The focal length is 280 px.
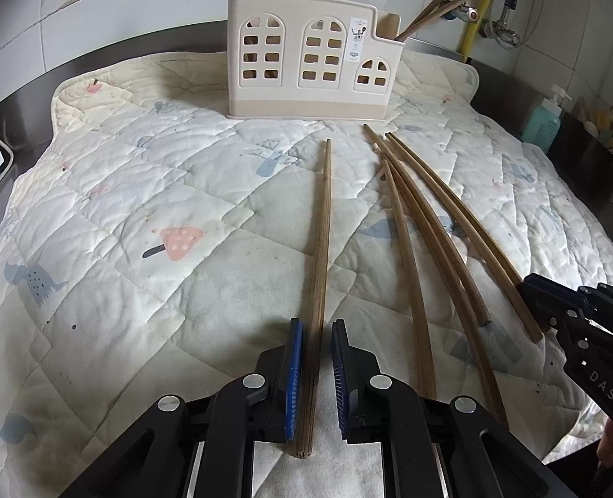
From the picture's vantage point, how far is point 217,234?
16.0cm

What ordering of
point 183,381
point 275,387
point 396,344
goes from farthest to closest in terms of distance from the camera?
1. point 396,344
2. point 183,381
3. point 275,387

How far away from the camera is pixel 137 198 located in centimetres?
17.8

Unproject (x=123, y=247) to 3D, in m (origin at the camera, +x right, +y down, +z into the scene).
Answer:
(-0.116, -0.002, 0.147)

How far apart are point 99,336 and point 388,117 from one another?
372 mm

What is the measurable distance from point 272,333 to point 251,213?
82mm

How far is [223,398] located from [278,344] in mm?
52

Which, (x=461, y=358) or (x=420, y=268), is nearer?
(x=461, y=358)

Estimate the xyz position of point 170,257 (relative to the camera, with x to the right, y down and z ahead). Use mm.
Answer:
(-78, 4, 146)

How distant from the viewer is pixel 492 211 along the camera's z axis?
0.21m

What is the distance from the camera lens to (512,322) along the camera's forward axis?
0.13m

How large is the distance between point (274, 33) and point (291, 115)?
99 millimetres

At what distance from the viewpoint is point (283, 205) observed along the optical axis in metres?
0.18

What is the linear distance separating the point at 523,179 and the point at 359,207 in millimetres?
258

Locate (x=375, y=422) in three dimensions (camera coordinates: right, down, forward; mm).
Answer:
(19, 48, 64)

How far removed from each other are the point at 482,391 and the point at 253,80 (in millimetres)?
322

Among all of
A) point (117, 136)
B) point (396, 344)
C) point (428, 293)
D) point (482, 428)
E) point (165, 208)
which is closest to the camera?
point (482, 428)

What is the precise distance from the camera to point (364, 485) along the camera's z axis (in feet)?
0.26

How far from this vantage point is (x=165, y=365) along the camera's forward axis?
10.6 cm

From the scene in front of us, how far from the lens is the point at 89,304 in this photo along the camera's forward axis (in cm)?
11.8

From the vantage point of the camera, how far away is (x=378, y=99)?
0.946ft

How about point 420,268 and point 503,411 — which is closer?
point 503,411

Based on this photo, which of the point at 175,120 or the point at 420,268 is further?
the point at 175,120
